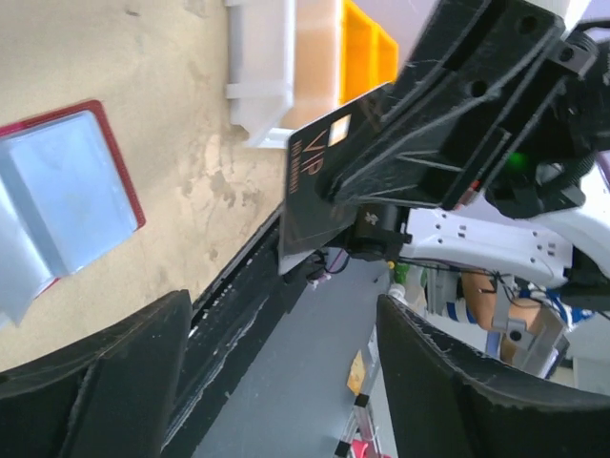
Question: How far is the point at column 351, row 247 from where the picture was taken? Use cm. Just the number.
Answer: 54

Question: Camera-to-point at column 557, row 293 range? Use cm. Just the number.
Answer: 48

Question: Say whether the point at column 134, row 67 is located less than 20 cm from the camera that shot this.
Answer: No.

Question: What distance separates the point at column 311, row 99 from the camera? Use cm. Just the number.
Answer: 50

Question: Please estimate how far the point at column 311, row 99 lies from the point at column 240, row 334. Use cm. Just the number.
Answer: 29

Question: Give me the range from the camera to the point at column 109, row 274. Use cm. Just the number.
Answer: 32

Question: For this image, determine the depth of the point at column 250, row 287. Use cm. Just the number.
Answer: 49

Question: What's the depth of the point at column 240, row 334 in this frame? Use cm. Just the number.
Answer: 48

